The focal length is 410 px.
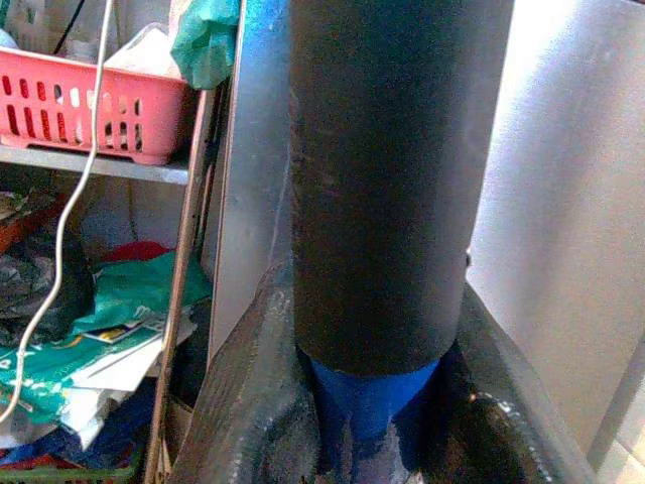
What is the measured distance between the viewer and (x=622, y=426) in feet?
2.13

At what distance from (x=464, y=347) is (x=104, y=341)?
2.565 feet

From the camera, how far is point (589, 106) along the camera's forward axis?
40.1 cm

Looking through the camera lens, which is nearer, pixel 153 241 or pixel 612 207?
pixel 612 207

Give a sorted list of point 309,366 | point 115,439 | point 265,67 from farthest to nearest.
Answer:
point 115,439
point 265,67
point 309,366

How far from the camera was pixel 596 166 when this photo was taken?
1.393ft

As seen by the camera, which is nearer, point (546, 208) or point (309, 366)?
point (309, 366)

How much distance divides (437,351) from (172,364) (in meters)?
0.76

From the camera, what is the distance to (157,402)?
0.75 meters

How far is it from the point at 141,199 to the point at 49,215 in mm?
218

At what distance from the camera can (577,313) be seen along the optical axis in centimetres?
49.4

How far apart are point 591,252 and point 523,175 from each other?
138mm

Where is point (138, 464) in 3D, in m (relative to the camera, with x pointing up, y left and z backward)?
(-0.424, 0.342, -0.772)

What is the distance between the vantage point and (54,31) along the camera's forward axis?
85.3 cm

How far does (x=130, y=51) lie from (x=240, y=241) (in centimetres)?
35.8

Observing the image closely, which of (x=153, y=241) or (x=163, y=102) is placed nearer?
(x=163, y=102)

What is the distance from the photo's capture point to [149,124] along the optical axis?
585 millimetres

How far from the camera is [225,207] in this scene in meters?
0.39

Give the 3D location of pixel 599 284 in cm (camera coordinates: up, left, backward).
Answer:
(-5.5, -32.9, -48.3)

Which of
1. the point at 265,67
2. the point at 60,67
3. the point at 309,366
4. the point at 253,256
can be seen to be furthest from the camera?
the point at 60,67

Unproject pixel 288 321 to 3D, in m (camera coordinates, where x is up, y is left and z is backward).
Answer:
(-0.013, 0.005, -0.066)

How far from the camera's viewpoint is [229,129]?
14.44 inches

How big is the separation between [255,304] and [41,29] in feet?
3.36
